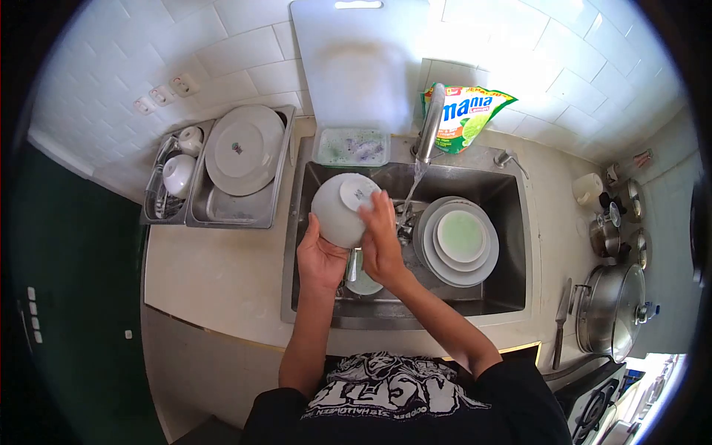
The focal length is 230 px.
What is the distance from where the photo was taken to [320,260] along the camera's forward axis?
0.340 metres

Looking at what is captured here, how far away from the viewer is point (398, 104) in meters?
0.447

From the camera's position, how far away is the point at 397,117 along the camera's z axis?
0.482 meters

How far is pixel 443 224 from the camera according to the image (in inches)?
22.23

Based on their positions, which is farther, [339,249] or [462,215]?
[462,215]

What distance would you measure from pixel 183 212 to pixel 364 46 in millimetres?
564

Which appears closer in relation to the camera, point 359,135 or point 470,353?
point 470,353

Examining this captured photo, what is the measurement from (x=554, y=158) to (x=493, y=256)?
406mm

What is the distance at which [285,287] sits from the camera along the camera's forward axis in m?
0.468

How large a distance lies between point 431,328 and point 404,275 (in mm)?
106

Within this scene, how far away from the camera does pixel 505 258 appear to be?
1.804ft

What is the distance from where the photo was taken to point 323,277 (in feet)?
1.078

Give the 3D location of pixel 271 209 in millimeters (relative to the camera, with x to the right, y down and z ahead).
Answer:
(-180, -38, 440)

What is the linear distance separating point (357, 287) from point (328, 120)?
444mm

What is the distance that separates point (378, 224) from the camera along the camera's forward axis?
0.314 m

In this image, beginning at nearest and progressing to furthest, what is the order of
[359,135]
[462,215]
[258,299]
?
[258,299] → [359,135] → [462,215]

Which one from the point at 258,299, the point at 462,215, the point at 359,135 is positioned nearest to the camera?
the point at 258,299

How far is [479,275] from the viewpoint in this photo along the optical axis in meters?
0.546

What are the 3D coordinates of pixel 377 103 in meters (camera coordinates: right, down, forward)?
(0.039, -0.274, 0.446)

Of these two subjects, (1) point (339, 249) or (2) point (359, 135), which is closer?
(1) point (339, 249)

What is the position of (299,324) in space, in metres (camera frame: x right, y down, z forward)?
(-0.097, 0.153, 0.335)

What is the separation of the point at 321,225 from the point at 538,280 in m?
0.539

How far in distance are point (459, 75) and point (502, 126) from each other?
0.238m
